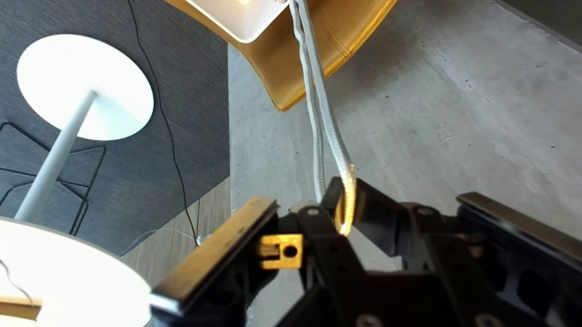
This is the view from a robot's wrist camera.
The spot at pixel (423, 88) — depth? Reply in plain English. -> In this image, the depth of the spot at pixel (423, 88) is roughly 65.4 cm.
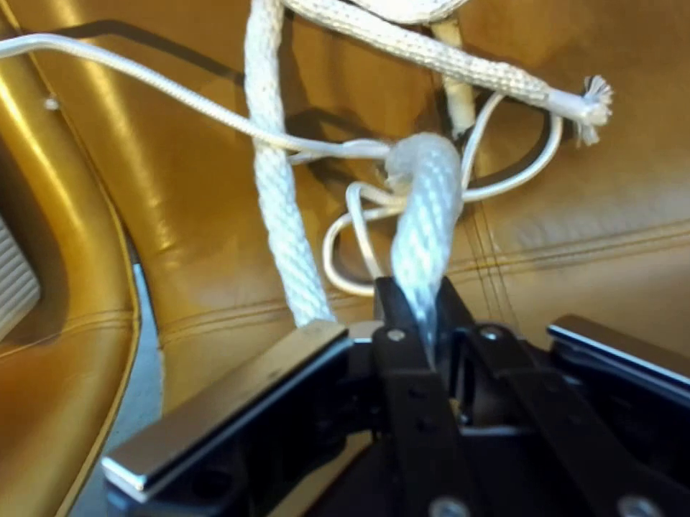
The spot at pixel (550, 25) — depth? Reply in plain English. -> In this image, the depth of the spot at pixel (550, 25) is roughly 27.5 cm.
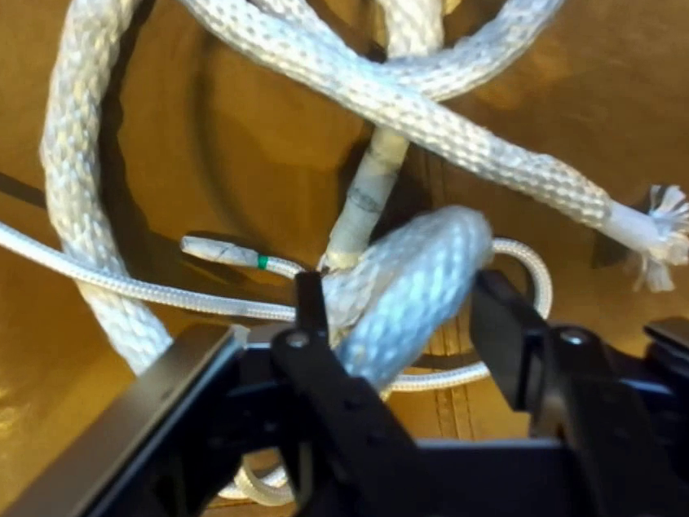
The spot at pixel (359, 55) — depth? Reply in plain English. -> In this image, the depth of the spot at pixel (359, 55) is roughly 19.5 cm.
